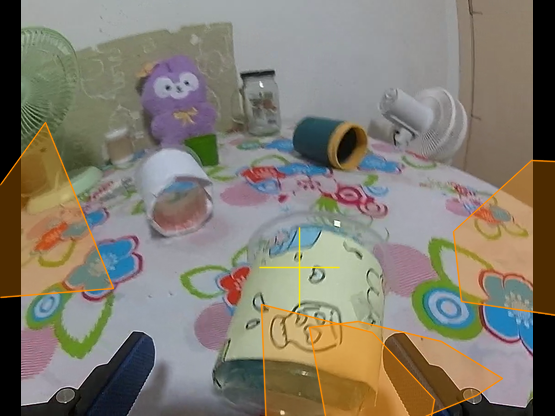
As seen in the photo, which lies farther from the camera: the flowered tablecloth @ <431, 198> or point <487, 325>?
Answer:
The flowered tablecloth @ <431, 198>
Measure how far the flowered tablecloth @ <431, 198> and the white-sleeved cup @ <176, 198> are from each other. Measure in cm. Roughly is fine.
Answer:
~27 cm
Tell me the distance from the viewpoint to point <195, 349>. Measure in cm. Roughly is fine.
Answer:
~14 cm
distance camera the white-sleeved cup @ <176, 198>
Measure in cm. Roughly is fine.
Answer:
~24 cm
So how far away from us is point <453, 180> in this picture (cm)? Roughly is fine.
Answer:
~34 cm
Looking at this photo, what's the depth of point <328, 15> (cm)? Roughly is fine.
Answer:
~69 cm
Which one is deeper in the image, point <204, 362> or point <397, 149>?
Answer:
Point <397, 149>
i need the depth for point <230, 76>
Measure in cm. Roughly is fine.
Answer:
~64 cm
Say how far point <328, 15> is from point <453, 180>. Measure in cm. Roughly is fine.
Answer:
~64 cm
